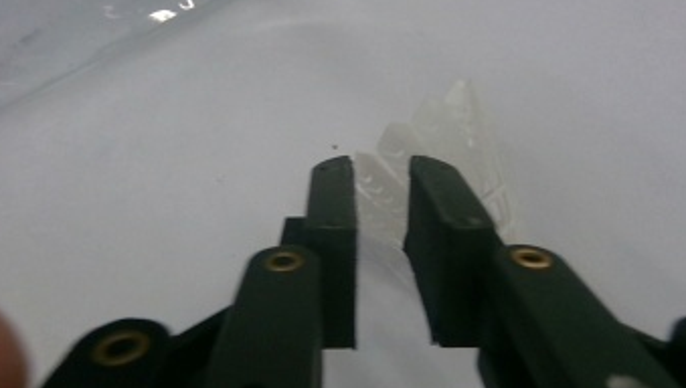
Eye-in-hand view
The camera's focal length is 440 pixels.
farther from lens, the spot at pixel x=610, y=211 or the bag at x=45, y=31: bag at x=45, y=31
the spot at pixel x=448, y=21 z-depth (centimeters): 22
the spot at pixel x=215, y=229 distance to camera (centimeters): 17
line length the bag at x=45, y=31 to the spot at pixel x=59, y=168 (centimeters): 9
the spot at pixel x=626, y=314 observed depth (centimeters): 15
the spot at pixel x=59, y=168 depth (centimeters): 19
